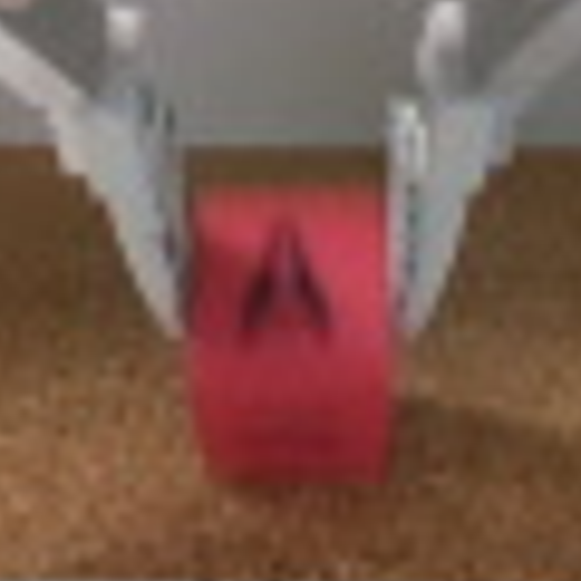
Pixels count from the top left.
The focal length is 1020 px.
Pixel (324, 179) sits 37 cm from the camera.
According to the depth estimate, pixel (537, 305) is 25 cm from the camera.
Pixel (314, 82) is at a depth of 40 cm.
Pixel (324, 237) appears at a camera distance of 17 cm.
